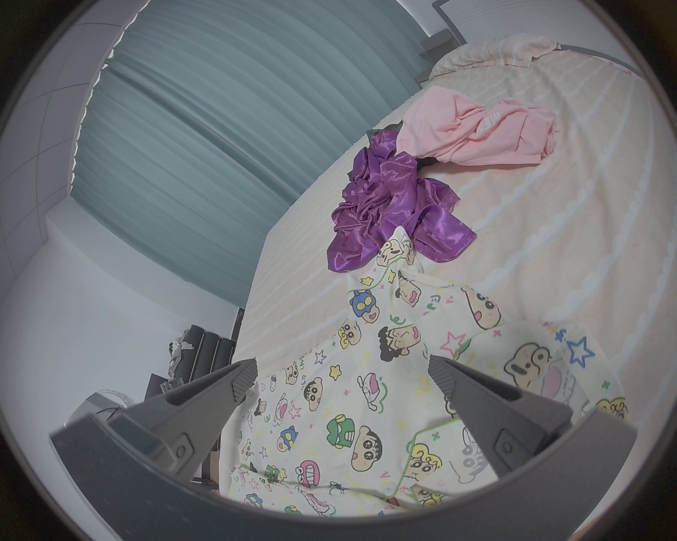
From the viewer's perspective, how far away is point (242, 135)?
1030mm

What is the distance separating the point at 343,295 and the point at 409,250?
146 millimetres

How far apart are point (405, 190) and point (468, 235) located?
139 mm

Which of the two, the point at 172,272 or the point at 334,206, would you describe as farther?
the point at 172,272

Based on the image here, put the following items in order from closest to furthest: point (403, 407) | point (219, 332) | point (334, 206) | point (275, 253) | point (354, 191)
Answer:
point (403, 407)
point (354, 191)
point (334, 206)
point (275, 253)
point (219, 332)

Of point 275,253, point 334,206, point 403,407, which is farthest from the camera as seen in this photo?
point 275,253

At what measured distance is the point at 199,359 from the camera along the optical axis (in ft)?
4.775

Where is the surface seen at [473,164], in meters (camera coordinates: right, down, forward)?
(0.225, -0.177, 0.233)

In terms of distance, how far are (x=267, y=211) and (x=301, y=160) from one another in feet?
1.701

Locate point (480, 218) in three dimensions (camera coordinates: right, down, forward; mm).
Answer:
(199, -74, 212)

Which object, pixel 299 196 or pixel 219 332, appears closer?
pixel 299 196

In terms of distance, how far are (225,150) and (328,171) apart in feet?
2.802

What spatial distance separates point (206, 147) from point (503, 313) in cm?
174.5

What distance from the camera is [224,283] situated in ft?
6.384

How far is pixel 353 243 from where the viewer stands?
0.364 meters

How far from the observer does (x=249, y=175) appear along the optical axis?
4.090 feet

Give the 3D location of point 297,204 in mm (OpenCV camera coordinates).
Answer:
(-261, -423, 1102)

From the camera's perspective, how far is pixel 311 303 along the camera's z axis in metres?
0.405

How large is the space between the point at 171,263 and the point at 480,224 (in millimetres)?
2490

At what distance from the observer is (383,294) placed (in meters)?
0.264

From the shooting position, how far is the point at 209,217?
1409mm

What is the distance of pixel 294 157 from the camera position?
121.2 centimetres

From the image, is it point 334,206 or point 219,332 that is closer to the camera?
point 334,206
